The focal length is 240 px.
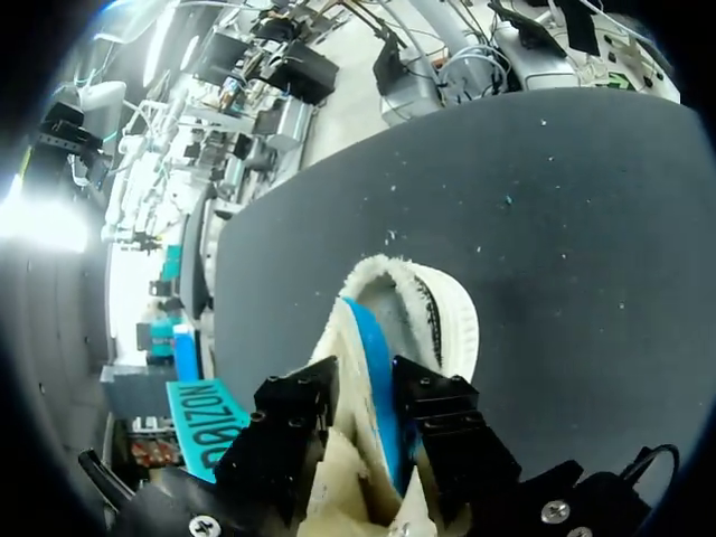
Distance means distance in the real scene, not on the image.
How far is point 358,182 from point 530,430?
9.06 inches

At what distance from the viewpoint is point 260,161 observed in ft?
5.996

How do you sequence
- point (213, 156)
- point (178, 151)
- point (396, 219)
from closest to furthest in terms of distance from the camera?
point (396, 219) → point (178, 151) → point (213, 156)

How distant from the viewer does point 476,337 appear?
12.0 cm

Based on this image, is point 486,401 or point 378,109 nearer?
point 486,401

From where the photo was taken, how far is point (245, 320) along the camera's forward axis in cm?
35.6

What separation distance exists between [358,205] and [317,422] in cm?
17.1

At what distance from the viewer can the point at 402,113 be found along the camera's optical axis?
2.427ft

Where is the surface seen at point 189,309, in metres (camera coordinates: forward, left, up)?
(1.030, 0.955, -0.191)

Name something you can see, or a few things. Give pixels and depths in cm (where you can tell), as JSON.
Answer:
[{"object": "shoe", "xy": [442, 319], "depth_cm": 10.0}, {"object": "blue insole", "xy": [371, 358]}]

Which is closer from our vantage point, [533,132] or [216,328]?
[533,132]

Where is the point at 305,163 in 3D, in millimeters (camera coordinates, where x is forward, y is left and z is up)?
(1654, 449, 857)

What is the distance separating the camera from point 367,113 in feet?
4.157

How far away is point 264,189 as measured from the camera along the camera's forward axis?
6.482 ft

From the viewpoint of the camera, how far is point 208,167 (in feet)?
9.105

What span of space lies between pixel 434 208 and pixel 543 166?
8.0cm

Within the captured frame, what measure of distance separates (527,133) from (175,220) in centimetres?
453.6

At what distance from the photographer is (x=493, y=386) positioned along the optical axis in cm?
11.2
